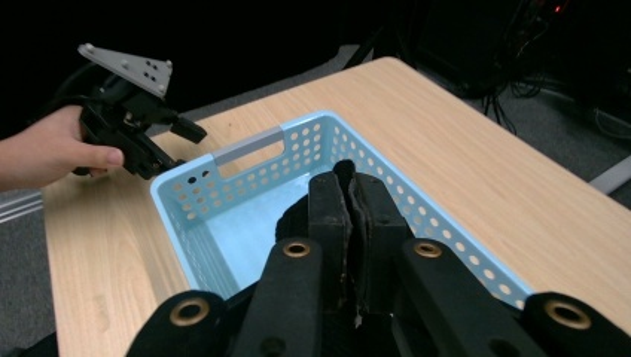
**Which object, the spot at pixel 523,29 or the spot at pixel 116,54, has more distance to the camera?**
the spot at pixel 523,29

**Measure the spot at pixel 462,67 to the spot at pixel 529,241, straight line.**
Best guess: 1.41 m.

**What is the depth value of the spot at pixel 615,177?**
That's 1.25 m.

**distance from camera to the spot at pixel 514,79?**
It's 1.69 m away.

